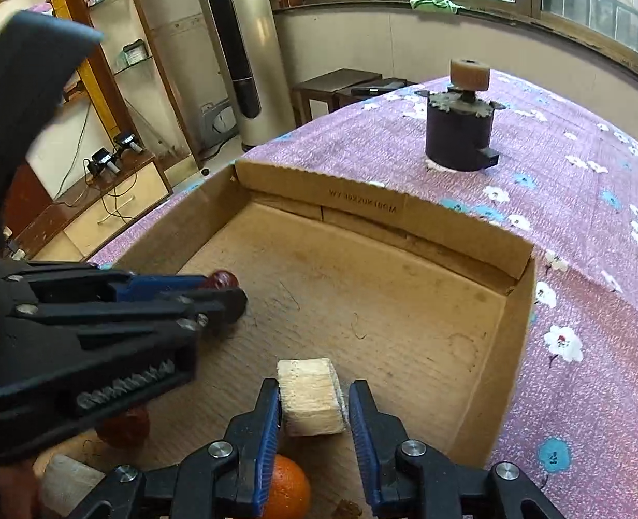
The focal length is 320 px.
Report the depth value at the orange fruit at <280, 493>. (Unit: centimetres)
That's 8.2cm.
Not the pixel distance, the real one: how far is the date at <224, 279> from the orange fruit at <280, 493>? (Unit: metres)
0.107m or so.
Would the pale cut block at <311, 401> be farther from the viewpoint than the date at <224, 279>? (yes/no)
No.
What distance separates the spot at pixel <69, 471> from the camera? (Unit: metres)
About 0.083m from the camera.
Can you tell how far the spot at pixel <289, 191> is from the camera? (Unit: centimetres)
19.3cm or so.
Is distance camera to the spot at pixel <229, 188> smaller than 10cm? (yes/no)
No.
